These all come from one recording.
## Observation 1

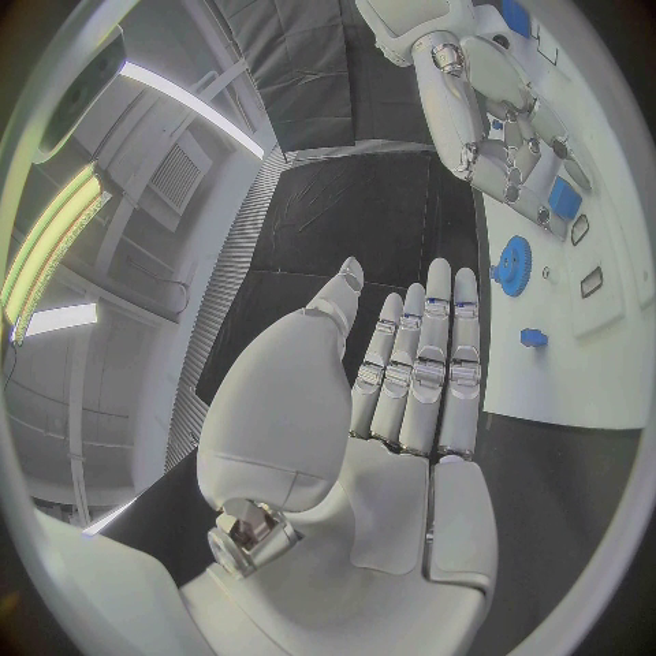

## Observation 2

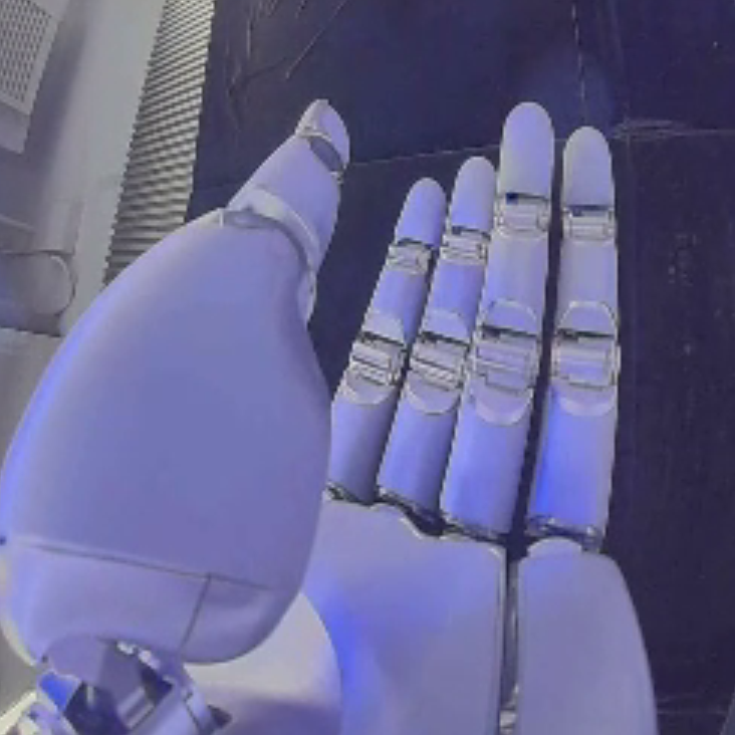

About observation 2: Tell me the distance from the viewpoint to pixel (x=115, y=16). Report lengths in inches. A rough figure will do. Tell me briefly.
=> Pixel (x=115, y=16) appears at a camera distance of 60 inches.
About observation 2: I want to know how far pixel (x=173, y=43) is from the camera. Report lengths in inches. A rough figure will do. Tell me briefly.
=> Along the camera's viewing axis, pixel (x=173, y=43) is 48 inches out.
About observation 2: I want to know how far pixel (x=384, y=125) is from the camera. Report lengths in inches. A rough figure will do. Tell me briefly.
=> The camera is separated from pixel (x=384, y=125) by 31 inches.
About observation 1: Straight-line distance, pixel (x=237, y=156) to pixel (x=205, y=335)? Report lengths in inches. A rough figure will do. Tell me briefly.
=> Straight-line distance, pixel (x=237, y=156) to pixel (x=205, y=335): 72 inches.
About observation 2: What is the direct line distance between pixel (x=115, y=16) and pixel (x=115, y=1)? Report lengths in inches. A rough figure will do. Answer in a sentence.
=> The vector from pixel (x=115, y=16) to pixel (x=115, y=1) has a length of 4 inches.
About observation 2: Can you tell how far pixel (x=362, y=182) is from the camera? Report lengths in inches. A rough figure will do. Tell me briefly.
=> By my estimate, pixel (x=362, y=182) is 31 inches from the camera.
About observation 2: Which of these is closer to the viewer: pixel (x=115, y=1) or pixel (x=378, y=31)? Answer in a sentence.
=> Checking pixel (x=115, y=1) against pixel (x=378, y=31), the one with less depth is pixel (x=378, y=31).
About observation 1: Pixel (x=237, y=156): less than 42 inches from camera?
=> No.
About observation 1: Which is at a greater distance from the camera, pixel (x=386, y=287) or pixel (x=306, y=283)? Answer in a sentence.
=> Out of pixel (x=386, y=287) and pixel (x=306, y=283), the one further from the camera is pixel (x=306, y=283).
